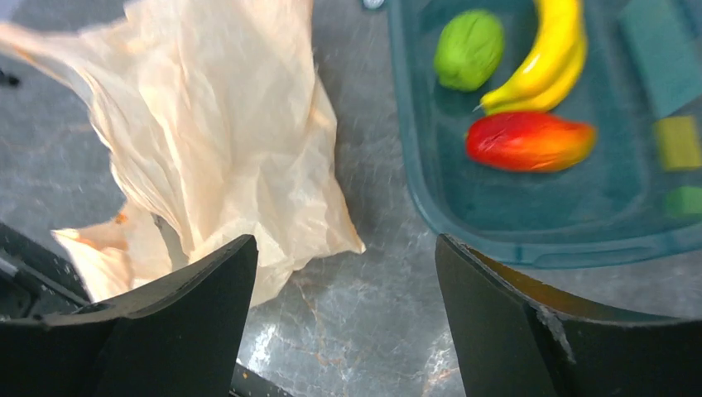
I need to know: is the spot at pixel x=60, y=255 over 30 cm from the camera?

yep

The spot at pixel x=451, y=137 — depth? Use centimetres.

37.6

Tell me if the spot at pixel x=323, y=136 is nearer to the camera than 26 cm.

nope

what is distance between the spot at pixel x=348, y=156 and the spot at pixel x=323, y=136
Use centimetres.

5.5

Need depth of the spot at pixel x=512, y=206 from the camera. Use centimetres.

34.7

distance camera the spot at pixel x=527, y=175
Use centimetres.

35.2

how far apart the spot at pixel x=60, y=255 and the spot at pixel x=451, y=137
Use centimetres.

47.1

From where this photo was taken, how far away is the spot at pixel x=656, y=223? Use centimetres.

31.8

